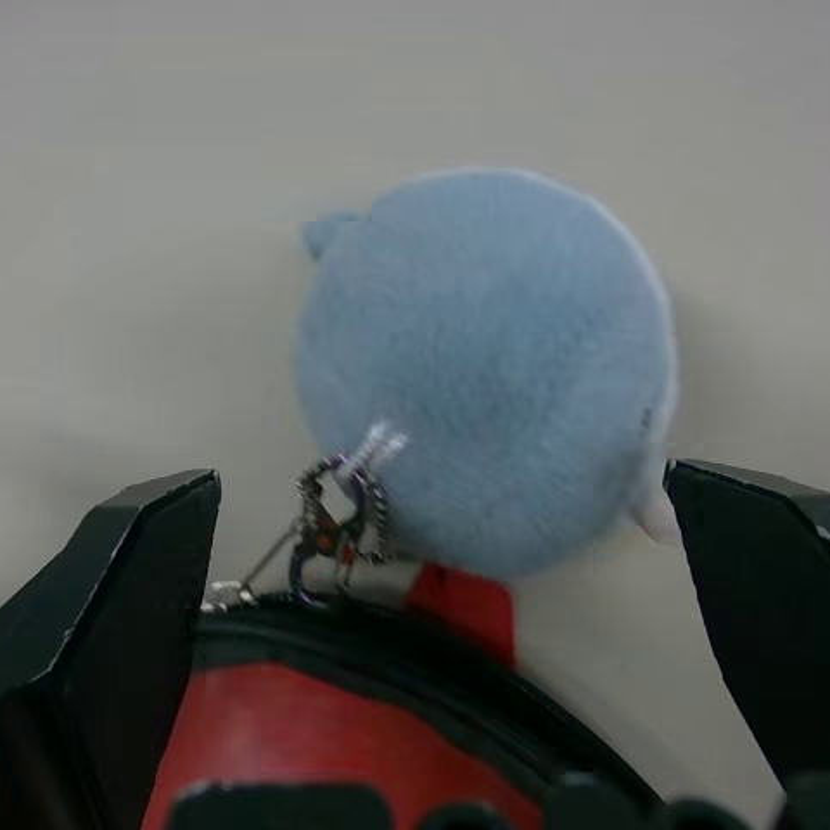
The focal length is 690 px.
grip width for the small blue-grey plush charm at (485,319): 7.0 cm
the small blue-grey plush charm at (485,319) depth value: 11.8 cm
